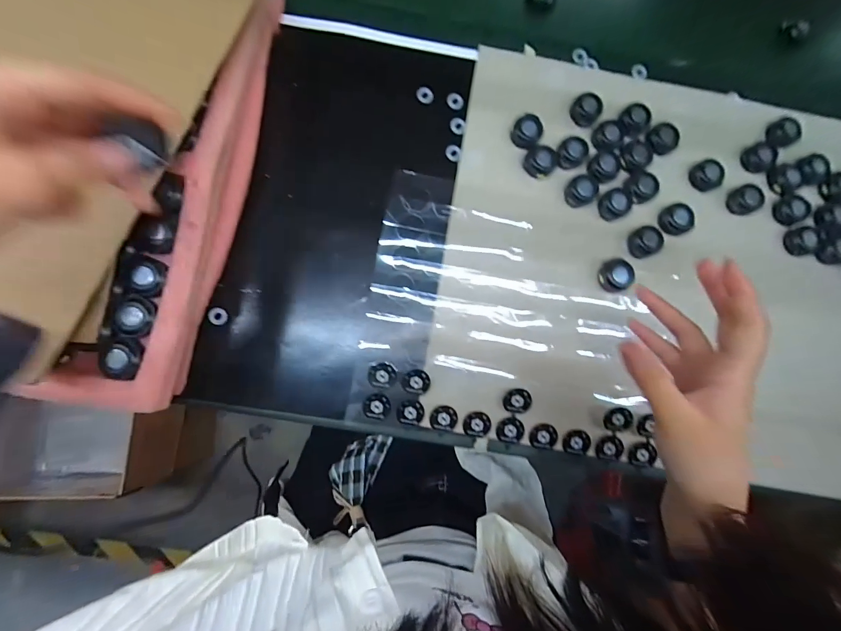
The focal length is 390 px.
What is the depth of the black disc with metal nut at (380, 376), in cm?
32.8
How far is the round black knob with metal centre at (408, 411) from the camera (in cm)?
33.2
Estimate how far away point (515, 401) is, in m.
0.326
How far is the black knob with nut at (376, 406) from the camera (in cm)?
33.1
